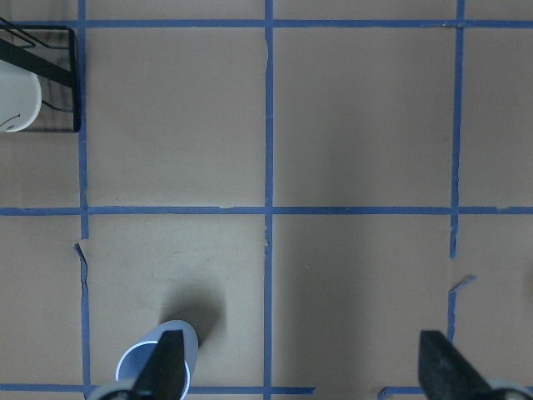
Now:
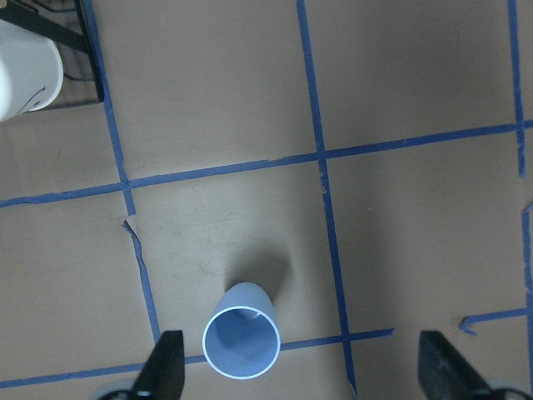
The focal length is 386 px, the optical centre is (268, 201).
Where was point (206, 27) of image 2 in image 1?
[181, 82]
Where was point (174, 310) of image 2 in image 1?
[107, 336]
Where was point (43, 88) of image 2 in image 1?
[18, 115]
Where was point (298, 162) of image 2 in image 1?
[246, 214]
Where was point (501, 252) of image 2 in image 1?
[428, 328]
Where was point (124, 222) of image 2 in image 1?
[76, 244]
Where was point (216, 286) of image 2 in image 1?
[151, 319]
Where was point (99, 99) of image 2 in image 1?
[74, 129]
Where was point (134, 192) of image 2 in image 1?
[91, 218]
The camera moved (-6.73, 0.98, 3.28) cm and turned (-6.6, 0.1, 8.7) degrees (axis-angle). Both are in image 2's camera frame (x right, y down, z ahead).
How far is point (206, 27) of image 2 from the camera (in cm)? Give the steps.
In image 1: (181, 82)
Lens distortion: small
Without the rotation = (181, 82) rotated by (6.6, -0.1, -8.7) degrees = (155, 47)
Parallax in x = 155 - 206 = -51 px
Pixels from centre = 155 - 268 = -113 px
Depth = (focal length × move right - pixels from centre × move ahead) / parallax = (386 × (-6.73) - (-113) × 3.28) / (-51) = (-2597.78 - (-370.64)) / (-51) = -2227.14 / (-51) = 43.7 cm
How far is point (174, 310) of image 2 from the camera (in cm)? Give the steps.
In image 1: (107, 336)
Lens distortion: small
Without the rotation = (107, 336) rotated by (6.6, -0.1, -8.7) degrees = (130, 310)
Parallax in x = 130 - 174 = -44 px
Pixels from centre = 130 - 268 = -138 px
Depth = (focal length × move right - pixels from centre × move ahead) / parallax = (386 × (-6.73) - (-138) × 3.28) / (-44) = (-2597.78 - (-452.64)) / (-44) = -2145.14 / (-44) = 48.8 cm
